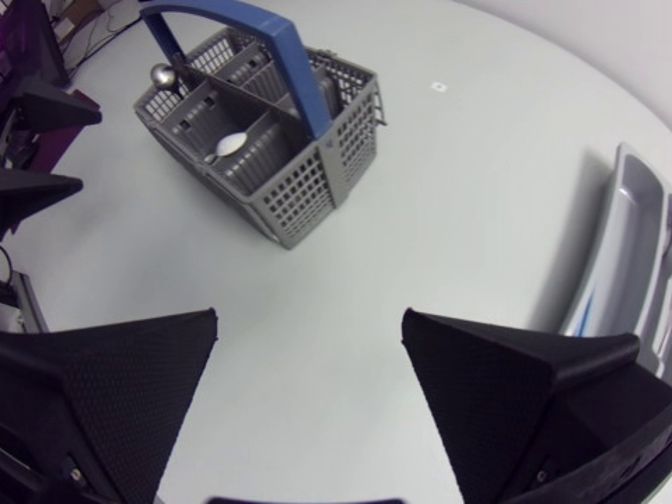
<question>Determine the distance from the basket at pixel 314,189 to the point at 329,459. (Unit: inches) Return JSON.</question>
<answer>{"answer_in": 9.6}</answer>
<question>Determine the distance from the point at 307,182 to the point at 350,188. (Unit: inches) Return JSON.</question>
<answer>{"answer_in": 3.3}</answer>
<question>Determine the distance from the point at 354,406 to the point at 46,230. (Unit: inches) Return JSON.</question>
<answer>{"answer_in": 22.7}</answer>
